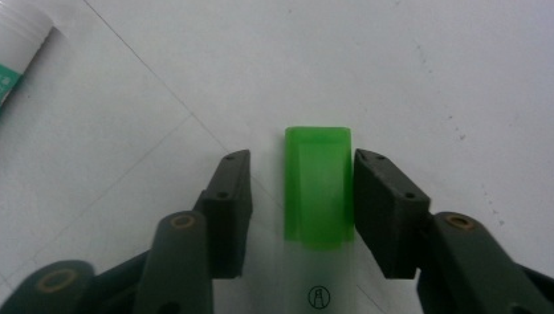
**Question:** Estimate the distance between the camera and the surface at (351, 85). (in cm) Answer in a sentence.
**Answer:** The surface at (351, 85) sits 11.9cm from the camera.

**Question:** Range to the green cap seen at (318, 188) (cm)? Answer in a sentence.
**Answer:** Measured from the camera, the green cap seen at (318, 188) is 9.8cm away.

**Question:** Quick one: depth of the surface at (541, 203) (cm)? Answer in a sentence.
**Answer:** Along the camera's viewing axis, the surface at (541, 203) is 11.3cm out.

**Question:** What is the true 3D distance from the green cap seen at (318, 188) to the surface at (109, 231) (cm)? Answer in a sentence.
**Answer:** The distance separating the green cap seen at (318, 188) and the surface at (109, 231) is roughly 8.2cm.

**Question:** What distance separates the surface at (109, 231) from the camera (cm)? Answer in a sentence.
**Answer:** Relative to the camera, the surface at (109, 231) sits at a depth of 11.0cm.

